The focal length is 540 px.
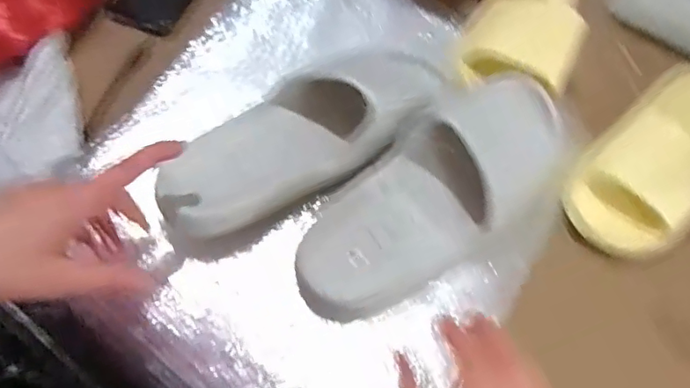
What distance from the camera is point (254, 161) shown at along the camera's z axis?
1.460 ft

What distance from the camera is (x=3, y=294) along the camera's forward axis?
0.322 m

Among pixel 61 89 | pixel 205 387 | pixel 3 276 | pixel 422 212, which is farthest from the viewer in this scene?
pixel 61 89

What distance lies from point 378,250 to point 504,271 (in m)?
0.111

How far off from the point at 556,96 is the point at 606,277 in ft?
0.611

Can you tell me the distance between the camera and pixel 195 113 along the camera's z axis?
20.01 inches

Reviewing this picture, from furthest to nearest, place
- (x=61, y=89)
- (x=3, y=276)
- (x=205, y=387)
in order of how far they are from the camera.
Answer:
(x=61, y=89), (x=205, y=387), (x=3, y=276)

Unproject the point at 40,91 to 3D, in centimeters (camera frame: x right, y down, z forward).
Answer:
(-28.4, -9.6, 50.9)

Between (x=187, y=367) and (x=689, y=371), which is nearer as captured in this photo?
(x=187, y=367)

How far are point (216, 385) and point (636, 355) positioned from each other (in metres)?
0.335

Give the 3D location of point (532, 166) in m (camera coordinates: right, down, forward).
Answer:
(0.168, -0.024, 0.486)

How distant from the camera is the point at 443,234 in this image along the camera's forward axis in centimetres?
44.6

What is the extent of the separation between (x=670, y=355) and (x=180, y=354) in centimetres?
39.4

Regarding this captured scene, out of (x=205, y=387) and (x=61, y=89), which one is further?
(x=61, y=89)

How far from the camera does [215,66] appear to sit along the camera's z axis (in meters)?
0.530

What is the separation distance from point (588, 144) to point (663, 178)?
0.244 ft

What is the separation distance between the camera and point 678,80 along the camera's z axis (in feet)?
1.890

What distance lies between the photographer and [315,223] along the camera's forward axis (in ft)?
1.444

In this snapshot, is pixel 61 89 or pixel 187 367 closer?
pixel 187 367

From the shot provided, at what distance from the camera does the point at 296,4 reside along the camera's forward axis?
1.832 ft

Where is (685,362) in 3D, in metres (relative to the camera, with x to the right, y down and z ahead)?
(0.281, 0.139, 0.449)

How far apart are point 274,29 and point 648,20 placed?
17.22 inches

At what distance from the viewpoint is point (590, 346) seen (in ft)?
1.453
